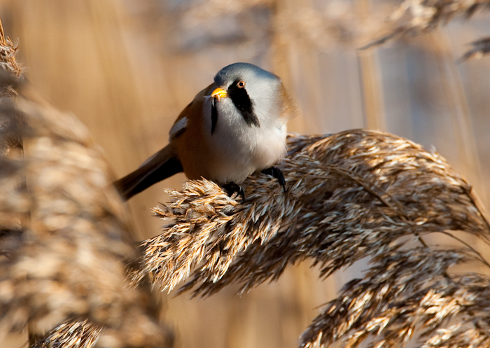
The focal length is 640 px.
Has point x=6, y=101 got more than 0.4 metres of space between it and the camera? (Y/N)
N
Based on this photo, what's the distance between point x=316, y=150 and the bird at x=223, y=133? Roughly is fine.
0.04 metres
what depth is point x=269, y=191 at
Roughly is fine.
0.26 metres
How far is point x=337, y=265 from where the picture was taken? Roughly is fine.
0.26 metres
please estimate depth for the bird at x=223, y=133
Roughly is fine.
0.30 metres
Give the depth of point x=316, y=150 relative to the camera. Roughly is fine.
0.29 metres
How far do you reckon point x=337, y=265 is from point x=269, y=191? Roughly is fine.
0.04 metres
